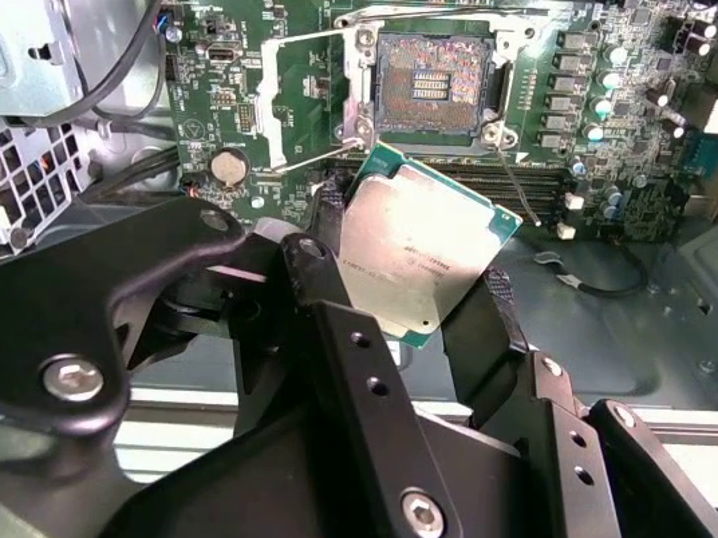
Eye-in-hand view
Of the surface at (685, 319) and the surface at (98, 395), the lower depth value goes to the surface at (98, 395).
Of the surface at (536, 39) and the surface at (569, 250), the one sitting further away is the surface at (569, 250).
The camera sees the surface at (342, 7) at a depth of 266 mm.
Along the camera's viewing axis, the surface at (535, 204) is 318 mm out.
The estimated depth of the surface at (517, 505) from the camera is 80 mm.
